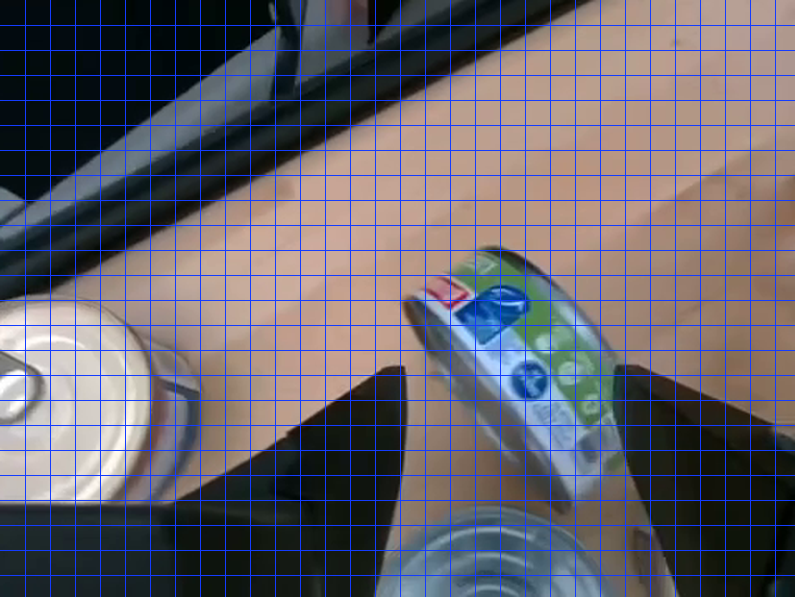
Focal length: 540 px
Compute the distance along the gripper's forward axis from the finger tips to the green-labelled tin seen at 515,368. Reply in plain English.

Approximately 3.0 centimeters.

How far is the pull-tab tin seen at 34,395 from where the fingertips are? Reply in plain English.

Close to 17.3 centimeters.

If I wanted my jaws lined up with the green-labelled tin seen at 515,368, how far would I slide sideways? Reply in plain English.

Roughly 0.5 centimeters right for the green-labelled tin seen at 515,368.

